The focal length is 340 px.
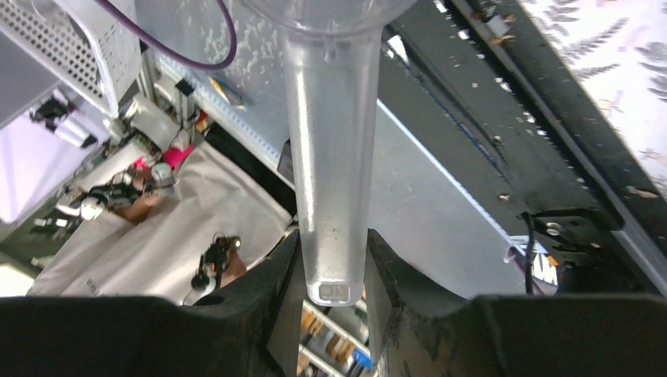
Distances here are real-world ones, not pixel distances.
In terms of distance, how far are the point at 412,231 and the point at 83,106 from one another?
263.3 cm

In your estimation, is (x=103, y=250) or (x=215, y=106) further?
(x=103, y=250)

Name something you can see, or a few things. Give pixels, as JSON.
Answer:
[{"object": "clear plastic scoop", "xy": [330, 142]}]

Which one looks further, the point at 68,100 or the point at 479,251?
the point at 68,100

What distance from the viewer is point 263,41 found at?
38.7 centimetres

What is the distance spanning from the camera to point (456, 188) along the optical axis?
15.41 inches

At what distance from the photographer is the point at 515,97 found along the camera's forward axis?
0.842 feet

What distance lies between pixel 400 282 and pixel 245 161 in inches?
34.67

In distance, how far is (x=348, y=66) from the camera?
0.256 feet

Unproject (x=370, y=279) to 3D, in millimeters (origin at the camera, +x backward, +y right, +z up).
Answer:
(-112, 11, -29)

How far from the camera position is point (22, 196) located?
257.0cm

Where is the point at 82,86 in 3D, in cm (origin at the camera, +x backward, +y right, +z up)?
(-60.1, -45.3, 19.1)

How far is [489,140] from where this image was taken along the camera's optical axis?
30.7cm

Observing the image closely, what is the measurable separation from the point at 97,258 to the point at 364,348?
121.28 inches

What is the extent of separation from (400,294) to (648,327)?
0.047 m

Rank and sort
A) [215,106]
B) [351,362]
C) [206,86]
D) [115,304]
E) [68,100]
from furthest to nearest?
[351,362] → [68,100] → [215,106] → [206,86] → [115,304]

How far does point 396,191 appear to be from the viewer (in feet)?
1.594

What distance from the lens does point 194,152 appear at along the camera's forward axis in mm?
953
